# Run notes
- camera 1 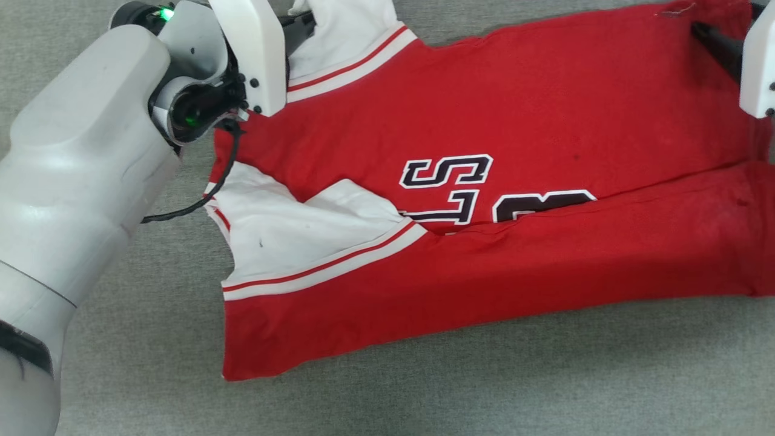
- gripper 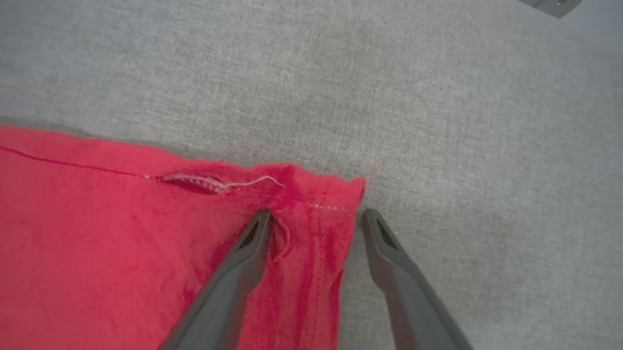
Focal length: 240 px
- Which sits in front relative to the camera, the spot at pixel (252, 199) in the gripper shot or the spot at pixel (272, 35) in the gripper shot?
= spot at pixel (252, 199) in the gripper shot
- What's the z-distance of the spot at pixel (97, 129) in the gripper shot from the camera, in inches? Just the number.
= 4.4
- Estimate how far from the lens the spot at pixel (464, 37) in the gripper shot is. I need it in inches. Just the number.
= 5.9
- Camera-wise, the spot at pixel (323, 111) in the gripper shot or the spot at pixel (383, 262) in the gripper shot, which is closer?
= spot at pixel (383, 262) in the gripper shot
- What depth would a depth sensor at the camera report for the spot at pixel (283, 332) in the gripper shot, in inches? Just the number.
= 3.9
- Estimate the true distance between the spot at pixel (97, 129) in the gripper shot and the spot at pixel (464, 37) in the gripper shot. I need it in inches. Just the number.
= 8.5
